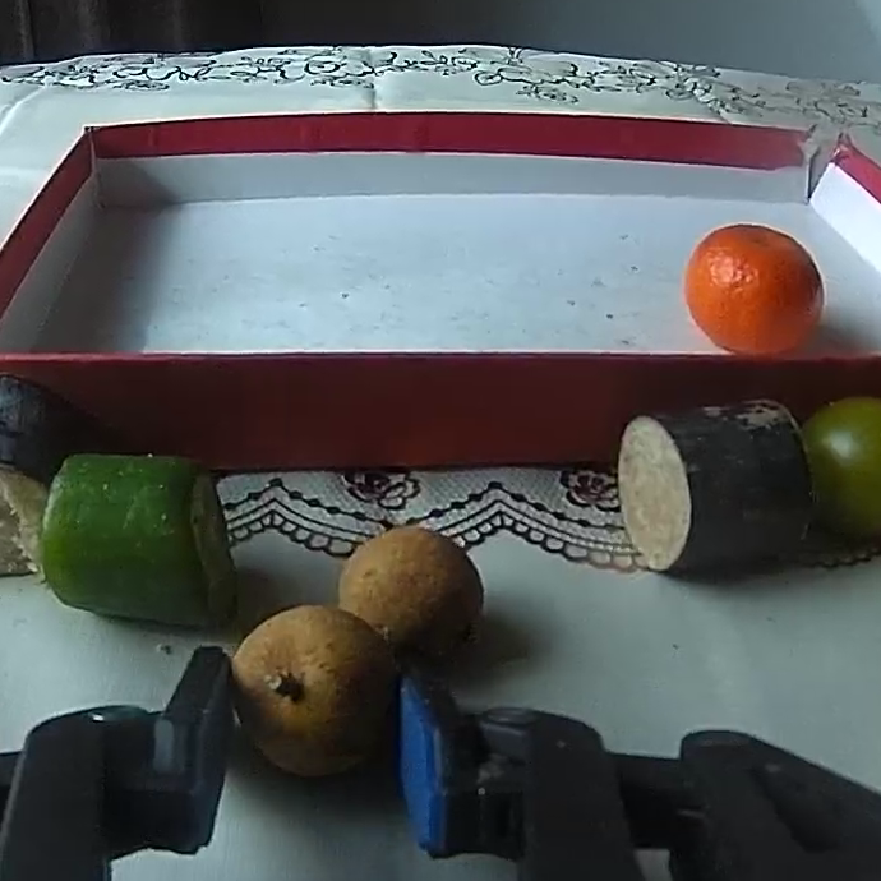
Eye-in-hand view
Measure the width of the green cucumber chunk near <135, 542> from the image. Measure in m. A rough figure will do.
roughly 0.04m
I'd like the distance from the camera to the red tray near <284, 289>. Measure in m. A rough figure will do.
roughly 0.31m
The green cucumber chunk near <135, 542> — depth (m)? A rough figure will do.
roughly 0.18m
